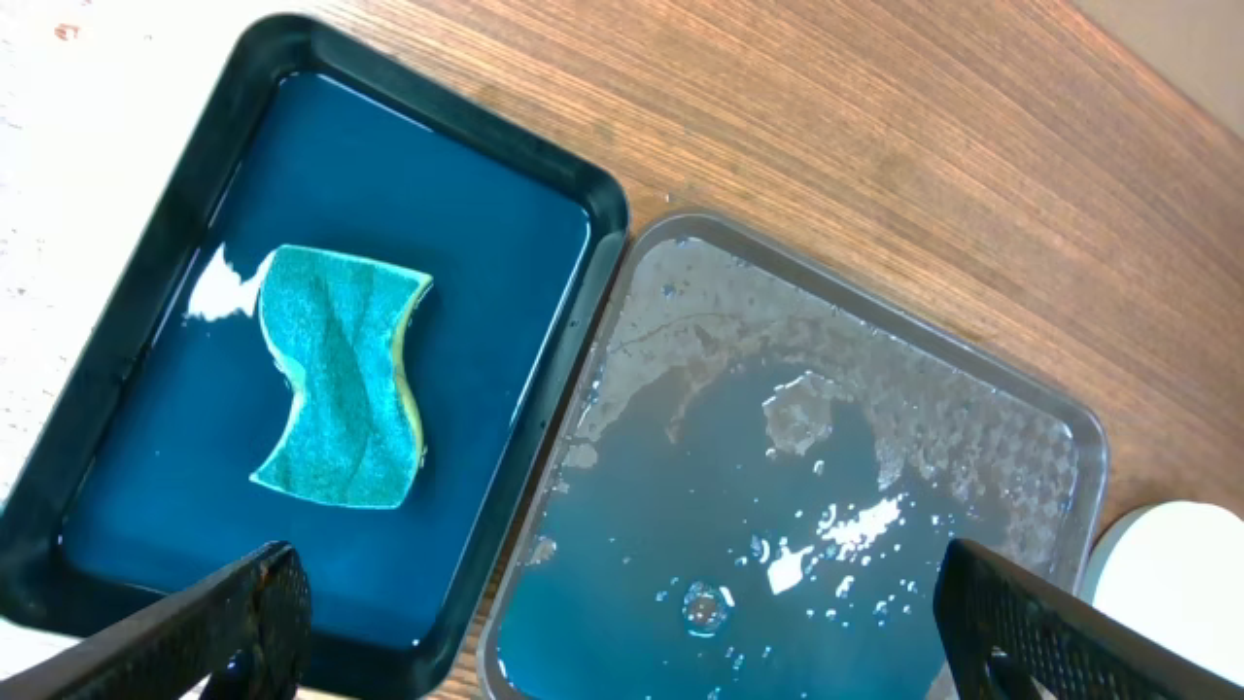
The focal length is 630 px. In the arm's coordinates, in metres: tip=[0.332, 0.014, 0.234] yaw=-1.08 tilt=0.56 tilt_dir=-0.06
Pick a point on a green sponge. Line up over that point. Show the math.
Green sponge: pixel (339, 300)
Spot straight below the gripper: (474, 421)
Gap right in the image ≈ -0.062 m
Gap up in the image ≈ 0.057 m
Image right, in the arm's axes = (cos(yaw), sin(yaw)) = (cos(-1.08), sin(-1.08)) = (0.471, -0.882)
Image up, in the arm's axes = (-sin(yaw), cos(yaw)) = (0.882, 0.471)
Move = gap right * image right + gap up * image up = -0.062 * (0.471, -0.882) + 0.057 * (0.882, 0.471) = (0.021, 0.082) m
New position = tip + move = (0.332, 0.014) + (0.021, 0.082) = (0.353, 0.096) m
Distance to move = sqrt(0.021^2 + 0.082^2) = 0.085 m
Already lined up (within 0.02 m)? 0.085 >= 0.02, so no
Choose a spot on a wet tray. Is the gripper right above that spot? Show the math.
Wet tray: pixel (346, 162)
Spot straight below the gripper: (474, 421)
Gap right in the image ≈ -0.064 m
Gap up in the image ≈ 0.127 m
Image right, in the arm's axes = (cos(yaw), sin(yaw)) = (cos(-1.08), sin(-1.08)) = (0.471, -0.882)
Image up, in the arm's axes = (-sin(yaw), cos(yaw)) = (0.882, 0.471)
Move = gap right * image right + gap up * image up = -0.064 * (0.471, -0.882) + 0.127 * (0.882, 0.471) = (0.082, 0.116) m
New position = tip + move = (0.332, 0.014) + (0.082, 0.116) = (0.414, 0.130) m
Distance to move = sqrt(0.082^2 + 0.116^2) = 0.142 m
Lined up (within 0.02 m)? 0.142 >= 0.02, so no
